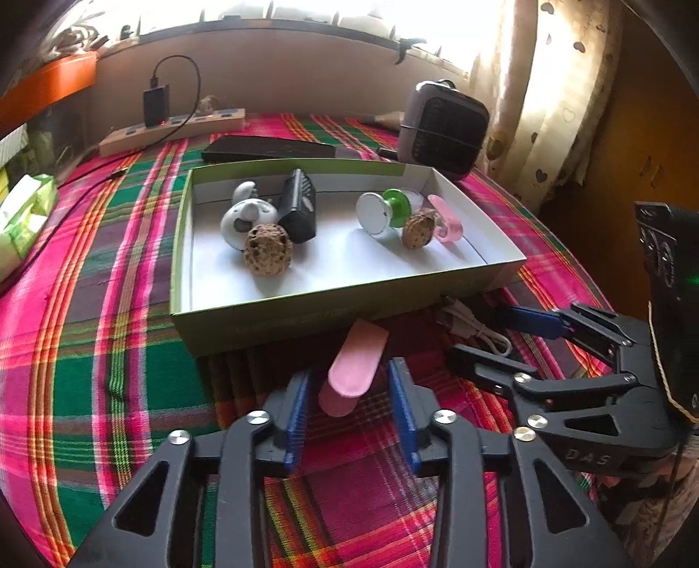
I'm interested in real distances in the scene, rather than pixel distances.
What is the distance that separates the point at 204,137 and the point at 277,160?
224 mm

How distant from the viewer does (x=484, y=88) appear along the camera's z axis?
1.346 feet

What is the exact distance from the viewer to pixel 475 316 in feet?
0.59

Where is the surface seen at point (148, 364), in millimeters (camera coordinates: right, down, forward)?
(-104, 35, 108)

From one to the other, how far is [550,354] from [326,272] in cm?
19.1

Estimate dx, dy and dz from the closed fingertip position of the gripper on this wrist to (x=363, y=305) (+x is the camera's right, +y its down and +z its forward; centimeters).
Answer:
(0.7, -3.0, 0.5)

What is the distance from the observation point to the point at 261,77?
0.39m

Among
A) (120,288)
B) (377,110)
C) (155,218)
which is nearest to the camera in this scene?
(120,288)

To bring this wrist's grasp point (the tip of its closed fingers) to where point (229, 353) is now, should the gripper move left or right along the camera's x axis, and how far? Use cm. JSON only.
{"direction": "left", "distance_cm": 6.1}

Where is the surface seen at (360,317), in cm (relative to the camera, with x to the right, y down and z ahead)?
(0.6, 1.1, 14.5)

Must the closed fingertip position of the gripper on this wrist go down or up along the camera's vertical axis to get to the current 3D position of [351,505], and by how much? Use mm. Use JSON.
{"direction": "down", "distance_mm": 55}

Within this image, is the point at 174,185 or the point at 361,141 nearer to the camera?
the point at 174,185

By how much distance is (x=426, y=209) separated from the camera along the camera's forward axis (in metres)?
0.24

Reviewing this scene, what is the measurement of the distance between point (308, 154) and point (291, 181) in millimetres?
115

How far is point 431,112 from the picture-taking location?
267 mm

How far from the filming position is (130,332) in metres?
0.11

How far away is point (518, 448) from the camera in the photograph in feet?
0.19

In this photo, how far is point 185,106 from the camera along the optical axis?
1.181 feet

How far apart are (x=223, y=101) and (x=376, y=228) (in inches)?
18.68

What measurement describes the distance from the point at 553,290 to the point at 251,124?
1.657 feet

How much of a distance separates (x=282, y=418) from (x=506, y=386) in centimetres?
9.7

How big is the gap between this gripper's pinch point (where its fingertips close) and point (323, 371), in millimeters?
13

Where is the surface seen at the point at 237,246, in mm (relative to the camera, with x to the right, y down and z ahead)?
(-71, -32, 159)

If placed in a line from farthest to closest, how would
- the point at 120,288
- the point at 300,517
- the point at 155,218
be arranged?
the point at 155,218, the point at 120,288, the point at 300,517

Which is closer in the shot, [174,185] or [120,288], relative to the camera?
[120,288]

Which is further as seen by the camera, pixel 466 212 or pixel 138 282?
pixel 466 212

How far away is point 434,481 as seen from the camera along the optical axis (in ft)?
0.34
